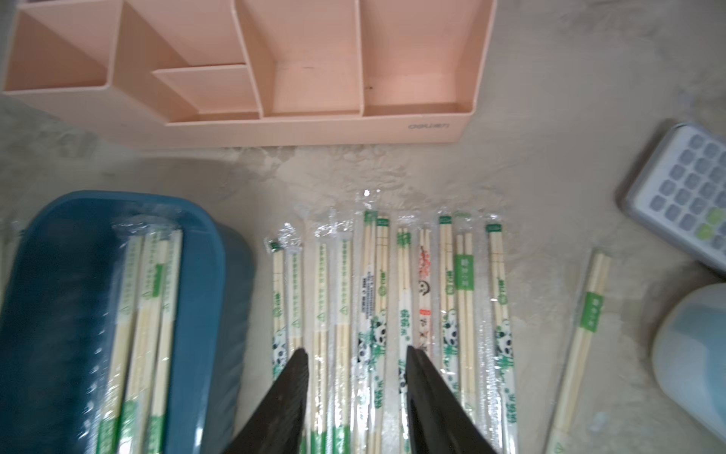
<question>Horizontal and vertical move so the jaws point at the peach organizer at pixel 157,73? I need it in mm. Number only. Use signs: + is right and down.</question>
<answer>-154, -98</answer>
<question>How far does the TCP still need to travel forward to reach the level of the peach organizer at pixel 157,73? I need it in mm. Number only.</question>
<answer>157</answer>
